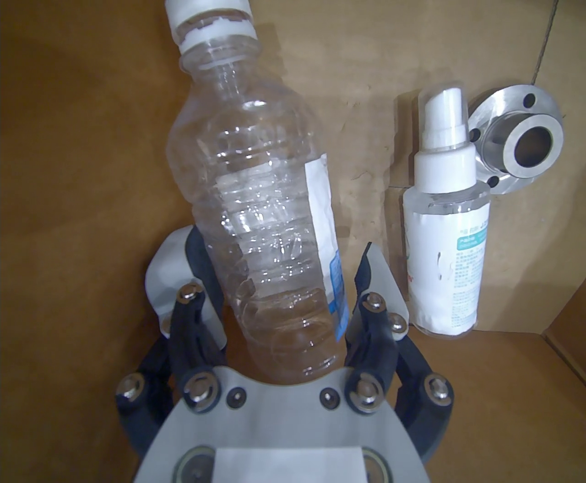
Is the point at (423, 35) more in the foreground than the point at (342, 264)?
yep

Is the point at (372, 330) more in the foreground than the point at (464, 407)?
yep

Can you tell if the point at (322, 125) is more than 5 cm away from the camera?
yep

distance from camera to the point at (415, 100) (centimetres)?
10.6

